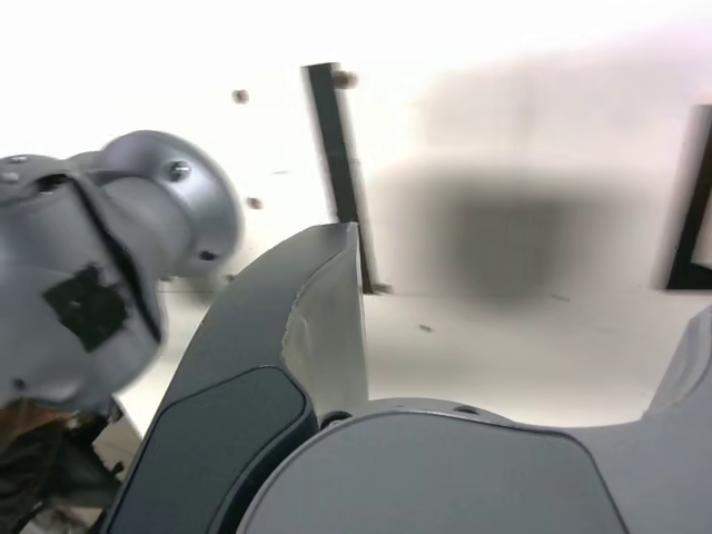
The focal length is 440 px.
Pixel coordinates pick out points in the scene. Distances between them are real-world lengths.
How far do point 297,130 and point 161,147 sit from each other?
8.6 cm

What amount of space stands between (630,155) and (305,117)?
172 millimetres

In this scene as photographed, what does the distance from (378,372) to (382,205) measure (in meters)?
0.144

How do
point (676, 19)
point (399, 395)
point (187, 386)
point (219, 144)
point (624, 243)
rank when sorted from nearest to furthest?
point (187, 386) → point (676, 19) → point (624, 243) → point (219, 144) → point (399, 395)

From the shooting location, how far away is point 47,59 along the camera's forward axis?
26.2cm

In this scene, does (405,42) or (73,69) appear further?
(73,69)

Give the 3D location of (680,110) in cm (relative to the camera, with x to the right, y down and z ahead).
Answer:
(15.4, -7.4, 20.2)

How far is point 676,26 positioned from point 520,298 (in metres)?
0.158

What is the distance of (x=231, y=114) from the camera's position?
0.254m

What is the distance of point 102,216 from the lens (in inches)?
8.40

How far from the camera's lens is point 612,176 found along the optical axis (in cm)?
22.5

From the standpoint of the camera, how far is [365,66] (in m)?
0.223

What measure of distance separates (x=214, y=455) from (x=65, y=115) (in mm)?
303

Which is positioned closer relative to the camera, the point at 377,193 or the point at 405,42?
the point at 405,42

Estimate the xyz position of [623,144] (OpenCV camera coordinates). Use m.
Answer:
(0.136, -0.062, 0.215)

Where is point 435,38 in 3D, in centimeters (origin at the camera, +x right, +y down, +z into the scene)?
(4.0, -11.1, 20.9)

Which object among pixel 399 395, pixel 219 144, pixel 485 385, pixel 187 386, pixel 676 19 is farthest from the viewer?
pixel 399 395

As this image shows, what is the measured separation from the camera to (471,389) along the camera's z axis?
13.06 inches

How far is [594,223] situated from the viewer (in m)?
0.240

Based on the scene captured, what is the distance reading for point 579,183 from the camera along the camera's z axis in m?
0.231

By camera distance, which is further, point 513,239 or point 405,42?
point 513,239

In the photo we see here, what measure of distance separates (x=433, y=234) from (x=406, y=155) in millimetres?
52

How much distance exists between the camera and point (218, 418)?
0.067 meters
